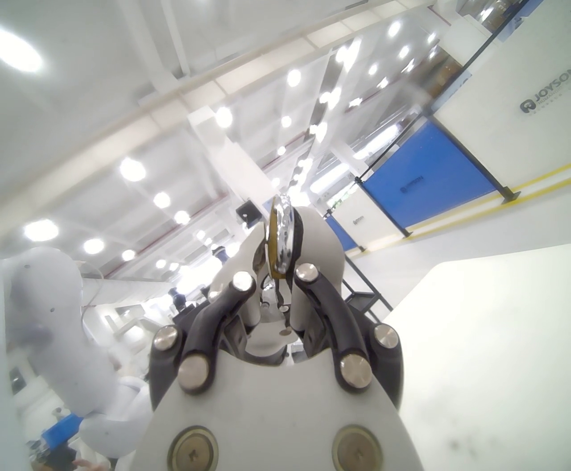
Of the surface at (130,289) and the surface at (163,130), which sits deeper in the scene?
the surface at (130,289)
Where along the depth axis is the surface at (441,195), counting from the camera?
8.1 feet
How far back from the lens is the surface at (268,157)?
17.7 feet
Verify: the surface at (480,30) has smaller depth from the camera than the surface at (432,192). (Y/N)
N
need distance the surface at (432,192) to the surface at (268,157)
12.5 feet
Give the depth of the surface at (70,160) relative to the camera.
8.2 feet
